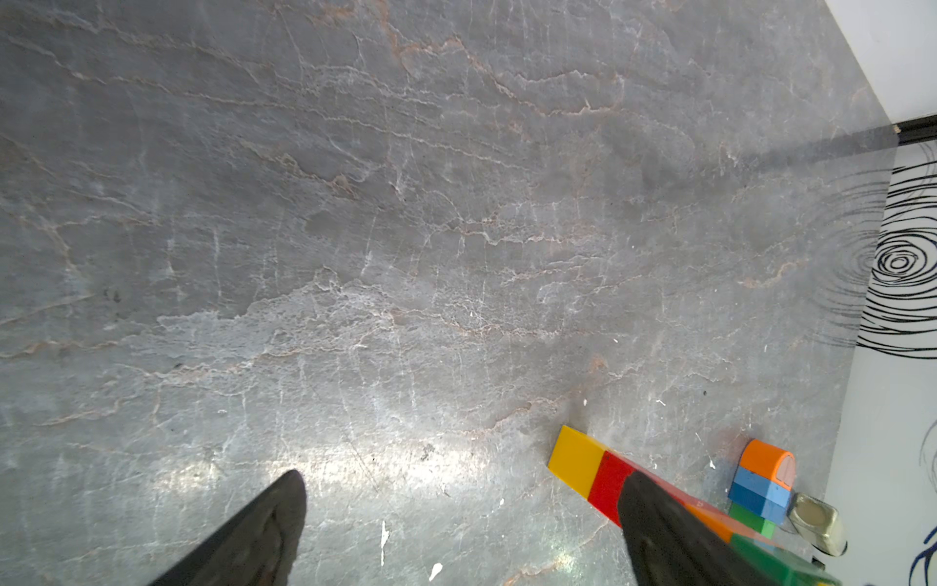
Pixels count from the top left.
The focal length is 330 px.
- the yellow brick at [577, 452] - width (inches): 1.3
